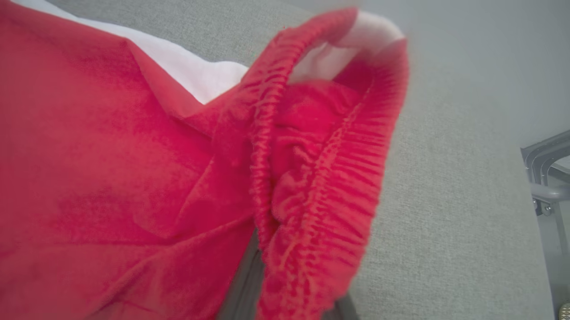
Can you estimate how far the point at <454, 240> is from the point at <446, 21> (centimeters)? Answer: 40.3 cm.
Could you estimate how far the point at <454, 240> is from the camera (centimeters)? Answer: 16.8 cm.
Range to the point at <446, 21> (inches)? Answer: 14.8 in.
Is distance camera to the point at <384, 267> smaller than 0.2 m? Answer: Yes.
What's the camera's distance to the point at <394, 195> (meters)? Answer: 0.173 m.
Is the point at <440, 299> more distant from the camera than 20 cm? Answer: No.
